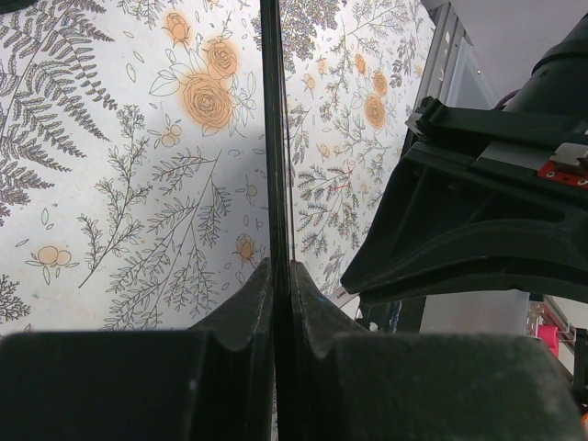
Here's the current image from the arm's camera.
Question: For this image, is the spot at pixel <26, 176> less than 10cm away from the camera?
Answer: no

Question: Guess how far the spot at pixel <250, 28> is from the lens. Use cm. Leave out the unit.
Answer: 30.8

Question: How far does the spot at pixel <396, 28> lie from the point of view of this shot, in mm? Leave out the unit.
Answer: 462

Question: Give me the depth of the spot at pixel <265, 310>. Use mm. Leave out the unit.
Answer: 93

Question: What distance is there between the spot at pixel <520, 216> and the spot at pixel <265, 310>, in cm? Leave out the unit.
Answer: 10.0

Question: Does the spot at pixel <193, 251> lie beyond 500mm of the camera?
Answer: no

